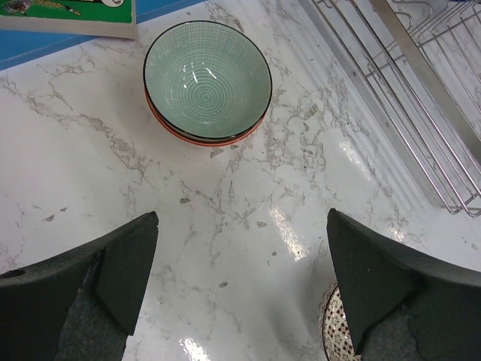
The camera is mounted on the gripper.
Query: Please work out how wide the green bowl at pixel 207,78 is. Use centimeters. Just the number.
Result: 11
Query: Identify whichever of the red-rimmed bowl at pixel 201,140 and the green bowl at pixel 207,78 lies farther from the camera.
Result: green bowl
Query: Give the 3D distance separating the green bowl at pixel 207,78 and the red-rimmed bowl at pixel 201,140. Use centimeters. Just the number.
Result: 9
